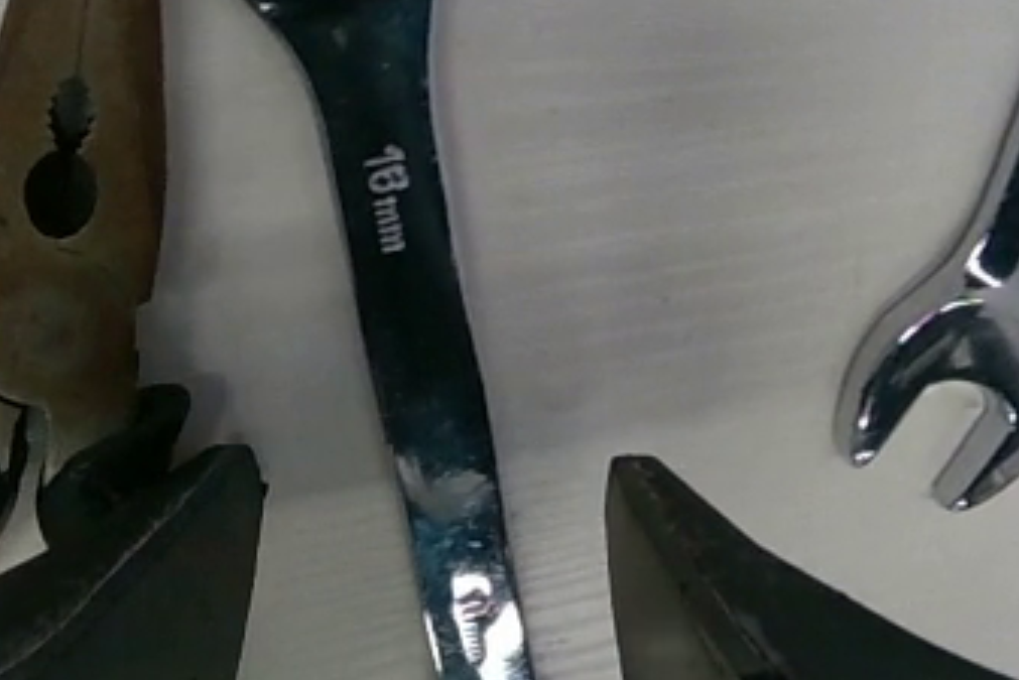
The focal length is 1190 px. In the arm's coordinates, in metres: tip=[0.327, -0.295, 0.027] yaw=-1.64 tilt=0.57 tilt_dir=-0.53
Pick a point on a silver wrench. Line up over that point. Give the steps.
Silver wrench: pixel (400, 267)
Going straight down, the gripper lands at: (427, 470)
Gap right in the image ≈ -0.003 m
Gap up in the image ≈ 0.028 m
Image right, in the arm's axes = (cos(yaw), sin(yaw)) = (cos(-1.64), sin(-1.64)) = (-0.069, -0.998)
Image up, in the arm's axes = (-sin(yaw), cos(yaw)) = (0.998, -0.069)
Move = gap right · image right + gap up · image up = -0.003 · (-0.069, -0.998) + 0.028 · (0.998, -0.069) = (0.028, 0.001) m
Target = tip + move = (0.327, -0.295) + (0.028, 0.001) = (0.355, -0.294) m
Length of the move = √(0.028² + 0.001²) = 0.028 m
Already lined up (within 0.02 m)? 0.028 ≥ 0.02, so no
